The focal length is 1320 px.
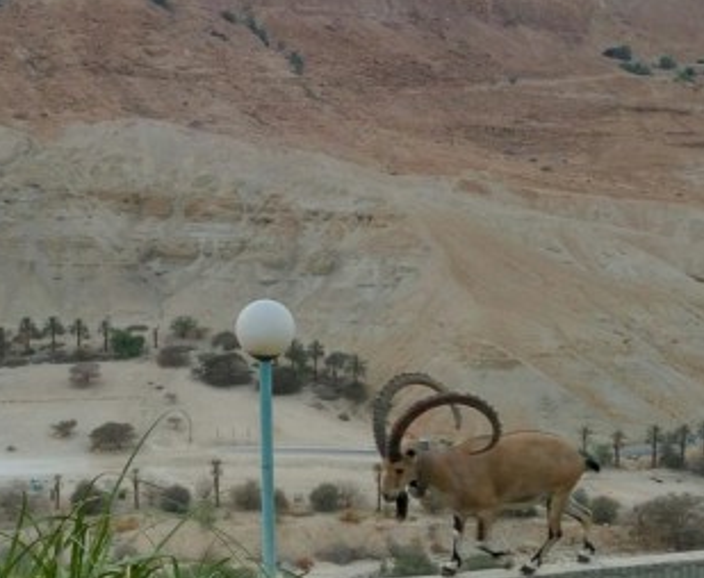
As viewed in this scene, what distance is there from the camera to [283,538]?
20996 mm

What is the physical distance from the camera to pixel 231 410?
33.4 m

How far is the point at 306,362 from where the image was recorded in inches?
1495

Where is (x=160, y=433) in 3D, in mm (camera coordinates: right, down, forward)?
(-4513, 3413, 31047)

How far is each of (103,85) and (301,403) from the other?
93.6ft

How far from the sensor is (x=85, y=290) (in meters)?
44.2

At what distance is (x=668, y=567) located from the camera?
8.38 metres

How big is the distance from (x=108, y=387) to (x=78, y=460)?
6557mm

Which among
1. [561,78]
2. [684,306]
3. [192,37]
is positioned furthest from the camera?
[561,78]

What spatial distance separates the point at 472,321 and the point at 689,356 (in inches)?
278

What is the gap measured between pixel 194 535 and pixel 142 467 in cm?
866

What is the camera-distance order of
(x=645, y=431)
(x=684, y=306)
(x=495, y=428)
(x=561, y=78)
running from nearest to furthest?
(x=495, y=428) → (x=645, y=431) → (x=684, y=306) → (x=561, y=78)

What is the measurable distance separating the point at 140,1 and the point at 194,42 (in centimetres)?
472

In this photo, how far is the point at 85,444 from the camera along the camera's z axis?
30111 millimetres

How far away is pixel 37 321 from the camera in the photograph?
42.4 m

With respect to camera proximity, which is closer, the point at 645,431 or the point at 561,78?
the point at 645,431

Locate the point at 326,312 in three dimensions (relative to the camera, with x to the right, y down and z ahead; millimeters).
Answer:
(-798, 766, 42030)

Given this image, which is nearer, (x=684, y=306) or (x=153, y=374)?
(x=153, y=374)

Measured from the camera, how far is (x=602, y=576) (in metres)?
8.13

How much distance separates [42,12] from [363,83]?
17.4 m

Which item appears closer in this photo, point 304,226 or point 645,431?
point 645,431

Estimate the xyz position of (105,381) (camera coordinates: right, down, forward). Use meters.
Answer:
(-6.66, 2.50, 35.66)

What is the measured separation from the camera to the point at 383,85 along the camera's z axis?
72.5m
